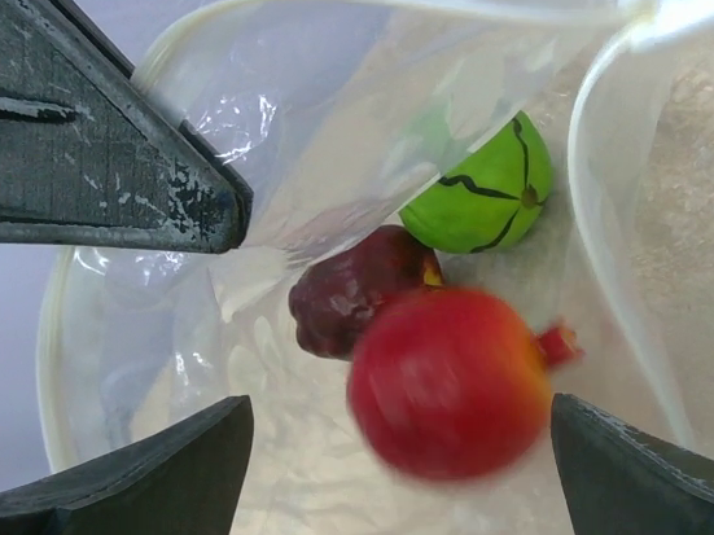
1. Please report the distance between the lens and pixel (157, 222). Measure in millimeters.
About 113 millimeters from the camera.
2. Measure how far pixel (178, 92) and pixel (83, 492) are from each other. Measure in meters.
Just about 0.075 meters.
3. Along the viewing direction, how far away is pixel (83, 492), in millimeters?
It's roughly 80 millimeters from the lens.
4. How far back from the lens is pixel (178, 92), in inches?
Somewhere near 4.5 inches.
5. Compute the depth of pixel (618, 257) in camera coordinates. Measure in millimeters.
Its depth is about 257 millimeters.
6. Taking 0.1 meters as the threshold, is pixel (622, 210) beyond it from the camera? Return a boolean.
true
